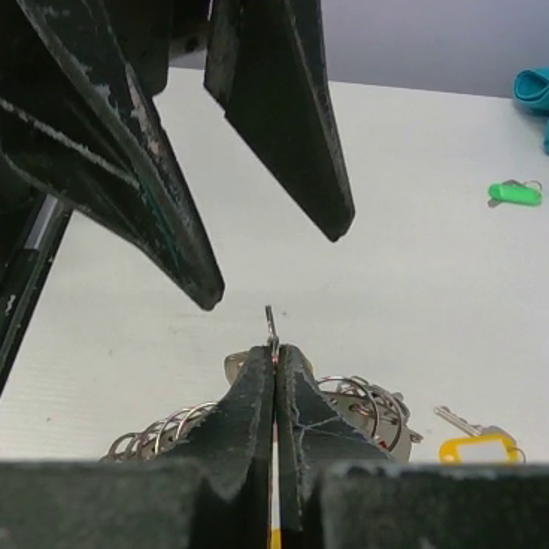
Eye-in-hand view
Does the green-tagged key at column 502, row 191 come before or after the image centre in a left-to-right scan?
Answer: after
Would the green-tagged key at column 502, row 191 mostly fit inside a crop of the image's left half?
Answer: no
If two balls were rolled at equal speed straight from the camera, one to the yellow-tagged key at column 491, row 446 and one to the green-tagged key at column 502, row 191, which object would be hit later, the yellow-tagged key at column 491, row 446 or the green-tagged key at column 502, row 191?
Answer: the green-tagged key
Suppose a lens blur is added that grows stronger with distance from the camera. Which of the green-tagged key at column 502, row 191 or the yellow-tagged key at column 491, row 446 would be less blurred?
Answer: the yellow-tagged key
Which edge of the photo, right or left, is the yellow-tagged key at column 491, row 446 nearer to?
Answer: right
